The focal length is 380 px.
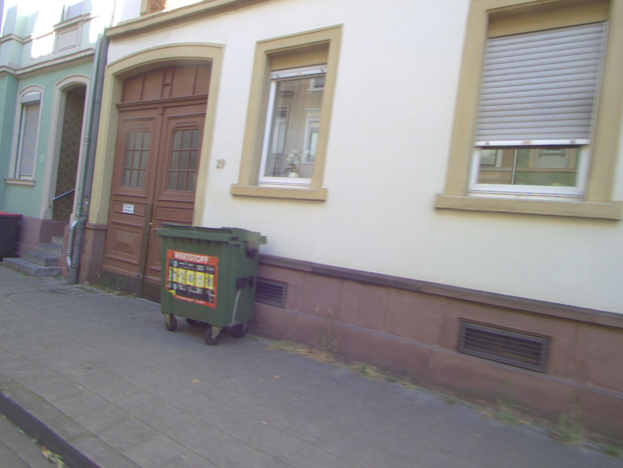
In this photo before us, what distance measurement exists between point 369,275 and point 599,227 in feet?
7.05

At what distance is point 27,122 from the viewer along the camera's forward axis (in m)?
9.35

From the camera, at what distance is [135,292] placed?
6745 millimetres

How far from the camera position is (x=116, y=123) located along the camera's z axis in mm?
7367

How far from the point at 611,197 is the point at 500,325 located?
141cm

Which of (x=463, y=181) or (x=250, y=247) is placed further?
(x=250, y=247)

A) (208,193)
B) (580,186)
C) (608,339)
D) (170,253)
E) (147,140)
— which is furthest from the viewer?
(147,140)

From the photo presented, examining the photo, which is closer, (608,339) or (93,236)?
(608,339)

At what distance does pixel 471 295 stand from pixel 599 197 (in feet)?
4.38

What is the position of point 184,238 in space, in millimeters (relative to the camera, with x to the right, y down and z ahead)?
(-1523, 53, 4572)

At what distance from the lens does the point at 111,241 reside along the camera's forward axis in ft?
24.0

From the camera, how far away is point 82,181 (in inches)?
294

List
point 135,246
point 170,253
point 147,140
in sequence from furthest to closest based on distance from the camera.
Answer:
point 147,140 > point 135,246 > point 170,253

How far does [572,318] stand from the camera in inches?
132

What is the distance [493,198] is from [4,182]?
36.0ft

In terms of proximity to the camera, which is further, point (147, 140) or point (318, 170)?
point (147, 140)

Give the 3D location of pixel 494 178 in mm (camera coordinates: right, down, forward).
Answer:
(2076, -600, 4438)

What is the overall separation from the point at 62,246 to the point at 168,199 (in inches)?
139

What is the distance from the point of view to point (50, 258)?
760 centimetres

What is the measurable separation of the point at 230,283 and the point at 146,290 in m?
2.99

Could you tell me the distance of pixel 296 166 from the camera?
18.4 feet

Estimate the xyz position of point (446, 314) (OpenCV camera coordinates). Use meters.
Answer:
(1.37, 0.79, 3.92)

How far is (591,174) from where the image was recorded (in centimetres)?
359
